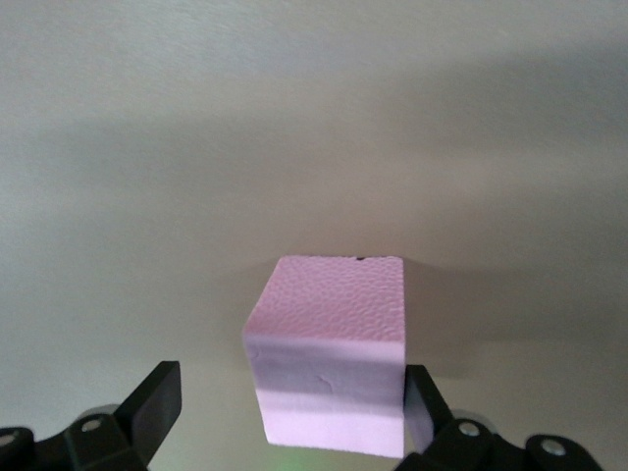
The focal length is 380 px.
Could you check which is nearer to the camera, the spot at <360, 266> or the spot at <462, 77>? the spot at <462, 77>
Of the spot at <25, 363> and the pink block @ <329, 347>, which has the smaller depth? the pink block @ <329, 347>
Depth of the spot at <345, 193> from the viewer, in centimetres? A rough figure will do. Don't use digits. seventeen centimetres
